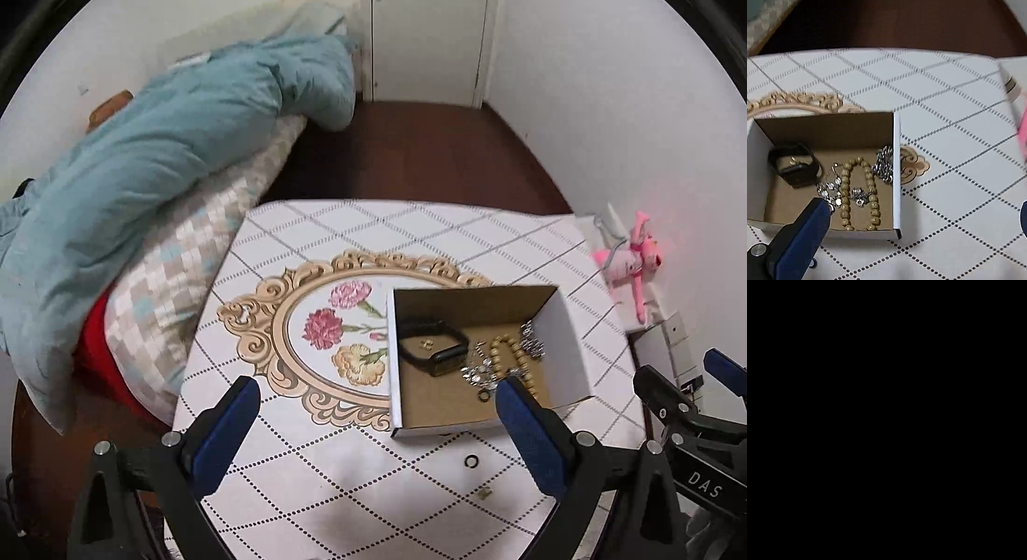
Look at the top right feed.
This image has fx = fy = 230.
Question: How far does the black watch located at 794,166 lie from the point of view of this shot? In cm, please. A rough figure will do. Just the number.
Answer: 25

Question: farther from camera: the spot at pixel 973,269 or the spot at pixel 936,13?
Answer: spot at pixel 936,13

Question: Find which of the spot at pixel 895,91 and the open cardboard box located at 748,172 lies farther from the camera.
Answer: spot at pixel 895,91

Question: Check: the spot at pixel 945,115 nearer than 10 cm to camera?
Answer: No.

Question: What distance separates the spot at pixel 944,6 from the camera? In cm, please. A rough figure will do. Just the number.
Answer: 132

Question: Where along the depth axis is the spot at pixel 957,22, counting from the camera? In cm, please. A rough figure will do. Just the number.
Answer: 121

